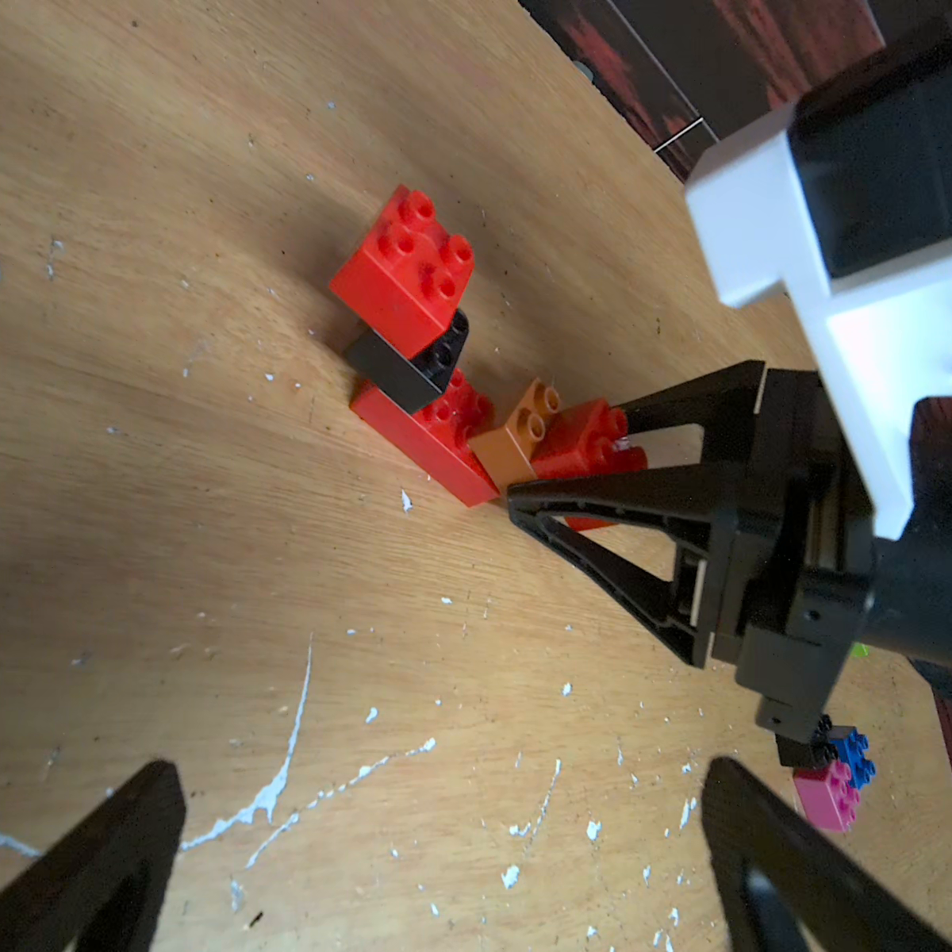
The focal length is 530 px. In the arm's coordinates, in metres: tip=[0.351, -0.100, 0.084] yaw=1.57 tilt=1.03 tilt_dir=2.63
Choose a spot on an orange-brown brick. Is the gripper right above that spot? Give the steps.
Orange-brown brick: pixel (504, 447)
Where the gripper would land: (259, 756)
Offset right in the picture ≈ 0.063 m
Offset up in the picture ≈ 0.092 m
Picture right, in the arm's axes = (cos(yaw), sin(yaw)) = (cos(1.57), sin(1.57)) = (0.001, 1.000)
Picture up, in the arm's axes = (-sin(yaw), cos(yaw)) = (-1.000, 0.001)
Move = offset right × picture right + offset up × picture up = 0.063 × (0.001, 1.000) + 0.092 × (-1.000, 0.001) = (-0.092, 0.063) m
Goal = tip + move = (0.351, -0.100) + (-0.092, 0.063) = (0.259, -0.037) m
Distance to move = √((-0.092)² + 0.063²) = 0.112 m
Lined up (within 0.02 m)? 0.112 ≥ 0.02, so no
